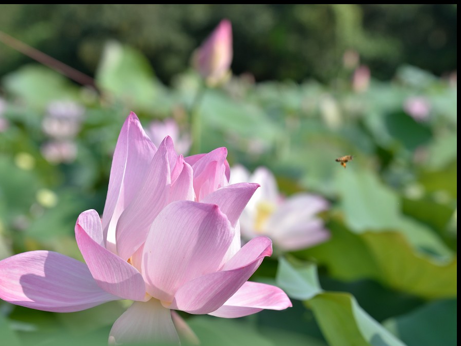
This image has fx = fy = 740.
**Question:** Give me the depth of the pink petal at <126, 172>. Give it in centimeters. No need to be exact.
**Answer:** 51 centimeters, roughly.

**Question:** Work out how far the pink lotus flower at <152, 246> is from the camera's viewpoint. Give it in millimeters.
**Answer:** 494 millimeters.

